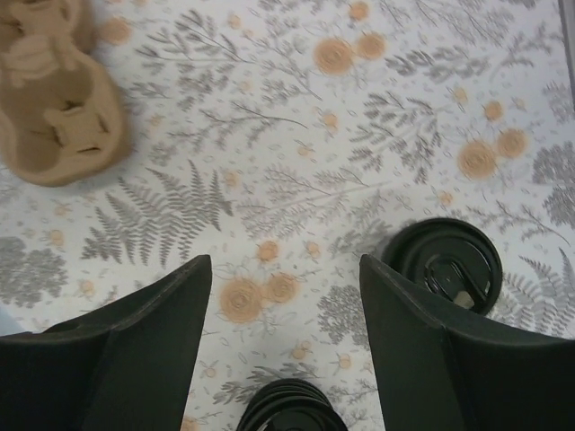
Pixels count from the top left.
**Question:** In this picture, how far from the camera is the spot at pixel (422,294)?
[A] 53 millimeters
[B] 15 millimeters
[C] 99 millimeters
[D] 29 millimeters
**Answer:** C

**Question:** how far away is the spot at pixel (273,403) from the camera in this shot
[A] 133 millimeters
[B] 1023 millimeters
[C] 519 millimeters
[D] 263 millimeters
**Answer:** D

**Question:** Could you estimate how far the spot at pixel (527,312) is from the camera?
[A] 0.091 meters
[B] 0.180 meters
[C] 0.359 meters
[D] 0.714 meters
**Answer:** C

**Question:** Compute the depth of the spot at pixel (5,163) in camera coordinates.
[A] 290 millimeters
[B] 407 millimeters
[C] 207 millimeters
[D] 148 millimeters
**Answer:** A

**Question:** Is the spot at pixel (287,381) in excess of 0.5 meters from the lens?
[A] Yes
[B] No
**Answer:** B

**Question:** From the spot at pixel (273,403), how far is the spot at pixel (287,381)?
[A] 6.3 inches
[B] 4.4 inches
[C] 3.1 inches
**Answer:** C

